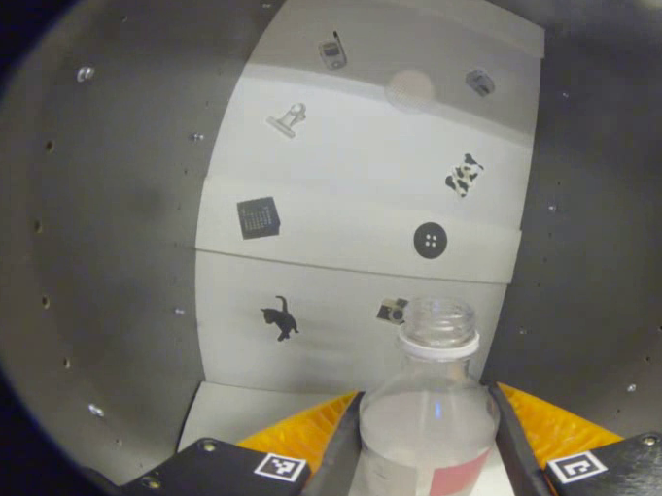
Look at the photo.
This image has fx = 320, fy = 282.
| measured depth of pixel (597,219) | 23.0 centimeters. |
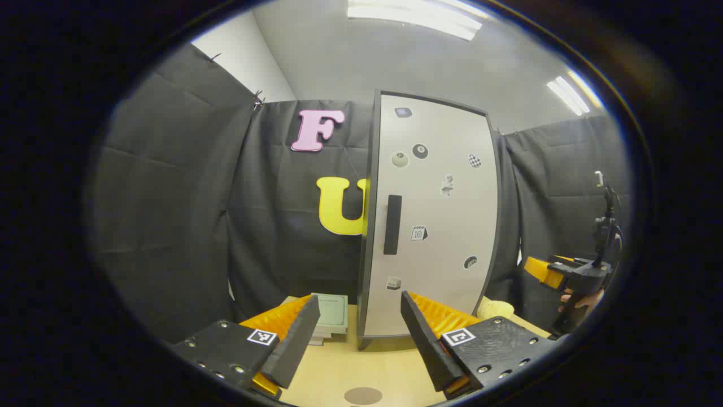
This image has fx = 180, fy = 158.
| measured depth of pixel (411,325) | 10.7 centimeters. |
